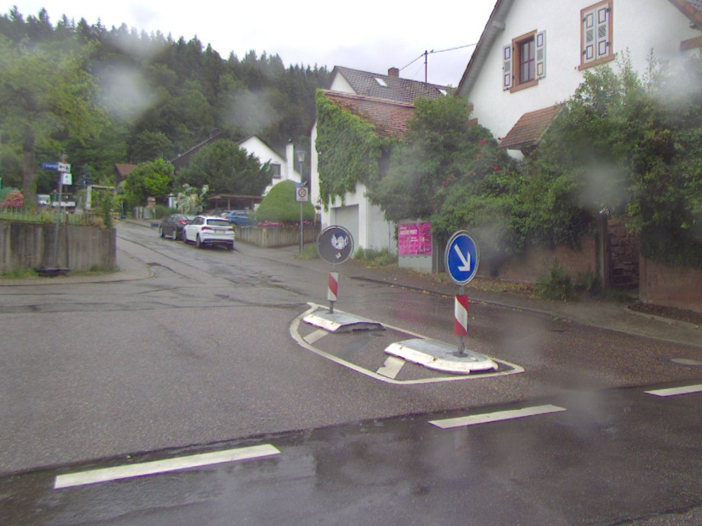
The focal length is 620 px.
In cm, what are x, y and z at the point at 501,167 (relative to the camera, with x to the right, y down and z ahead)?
(449, -275, 1825)

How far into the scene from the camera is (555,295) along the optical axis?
14.6 m

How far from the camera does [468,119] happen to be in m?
21.3

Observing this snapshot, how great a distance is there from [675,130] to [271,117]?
18354mm

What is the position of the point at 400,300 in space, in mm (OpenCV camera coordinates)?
(638, 453, 7904)

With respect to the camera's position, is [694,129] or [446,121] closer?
[694,129]

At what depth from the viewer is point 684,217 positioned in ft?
41.3

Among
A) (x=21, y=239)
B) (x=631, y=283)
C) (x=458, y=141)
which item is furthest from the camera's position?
(x=458, y=141)

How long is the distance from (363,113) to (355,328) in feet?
57.8

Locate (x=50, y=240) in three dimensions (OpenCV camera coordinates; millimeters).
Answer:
(-8133, -597, 17214)

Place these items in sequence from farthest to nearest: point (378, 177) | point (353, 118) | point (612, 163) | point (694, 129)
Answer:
point (353, 118) → point (378, 177) → point (612, 163) → point (694, 129)

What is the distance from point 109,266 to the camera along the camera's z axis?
19.5m

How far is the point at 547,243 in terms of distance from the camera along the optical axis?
15933 mm

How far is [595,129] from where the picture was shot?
1270cm

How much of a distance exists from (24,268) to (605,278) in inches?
576

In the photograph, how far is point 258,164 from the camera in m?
57.7

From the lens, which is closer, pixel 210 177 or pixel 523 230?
pixel 523 230

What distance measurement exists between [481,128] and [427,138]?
6.44ft

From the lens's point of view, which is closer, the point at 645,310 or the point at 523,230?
the point at 645,310

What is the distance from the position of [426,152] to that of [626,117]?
25.9 feet

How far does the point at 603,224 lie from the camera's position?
14.8 metres

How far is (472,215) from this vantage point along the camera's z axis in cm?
1742

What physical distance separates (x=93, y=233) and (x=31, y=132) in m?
5.79
